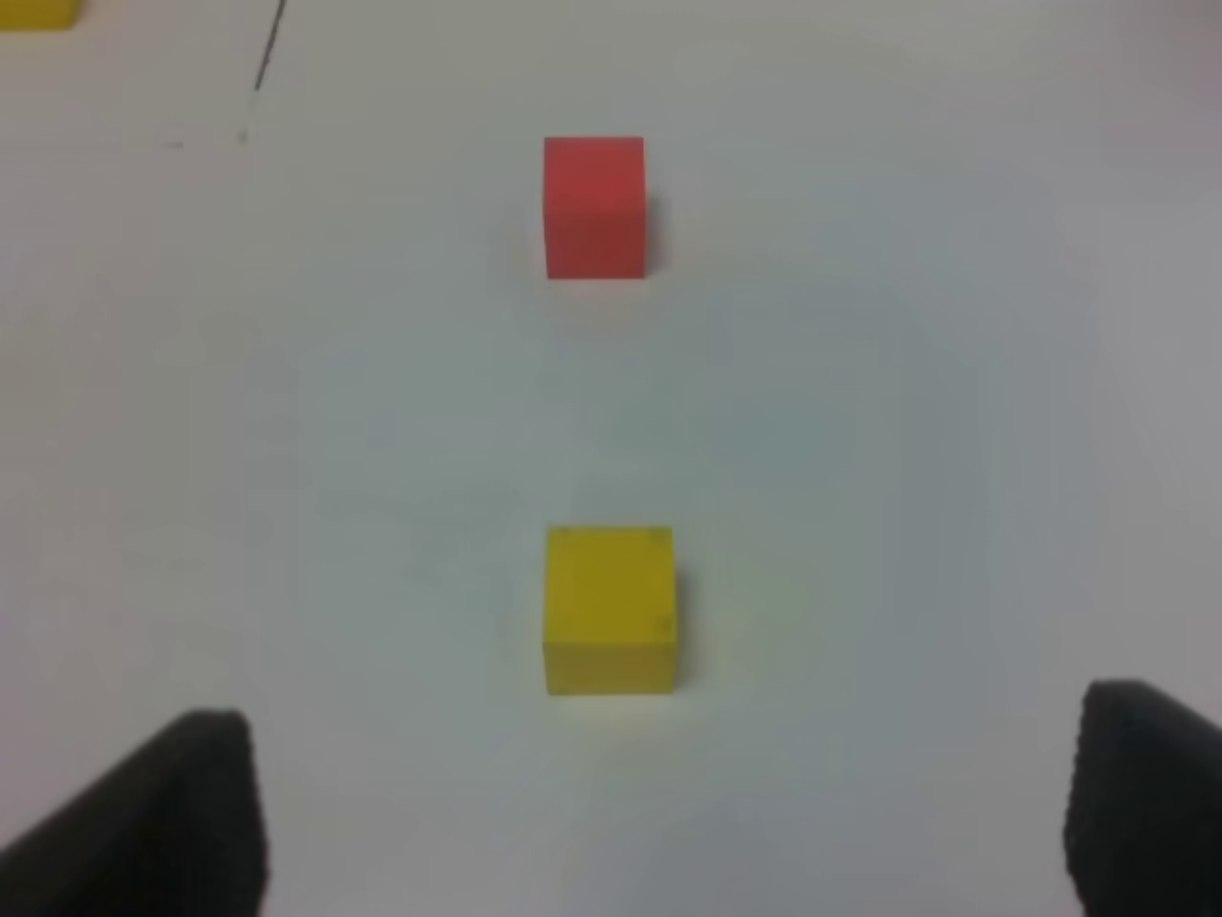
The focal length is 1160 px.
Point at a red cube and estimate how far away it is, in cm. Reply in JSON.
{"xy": [592, 205], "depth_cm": 44.0}
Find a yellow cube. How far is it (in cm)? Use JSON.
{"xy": [608, 606], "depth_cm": 34.7}
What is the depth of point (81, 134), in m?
0.522
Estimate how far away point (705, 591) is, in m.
0.393
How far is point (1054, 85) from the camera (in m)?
0.555
